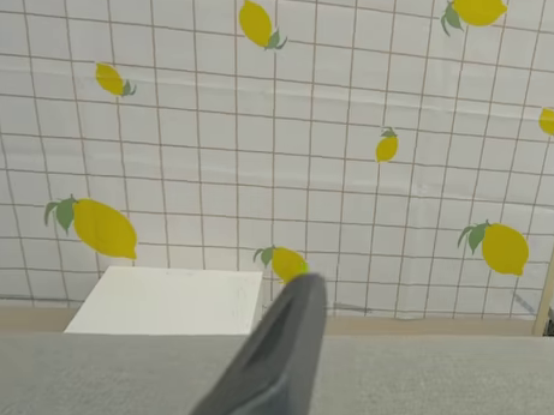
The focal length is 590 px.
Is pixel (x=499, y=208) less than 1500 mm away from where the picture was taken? Yes.
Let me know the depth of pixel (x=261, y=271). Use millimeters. 919 mm, roughly.
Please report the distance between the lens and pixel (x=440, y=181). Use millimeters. It's 840 mm away.
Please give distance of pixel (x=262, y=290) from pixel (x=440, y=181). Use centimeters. About 31 cm.
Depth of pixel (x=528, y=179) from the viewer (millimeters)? Roughly 829 mm.
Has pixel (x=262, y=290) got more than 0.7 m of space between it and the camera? Yes.
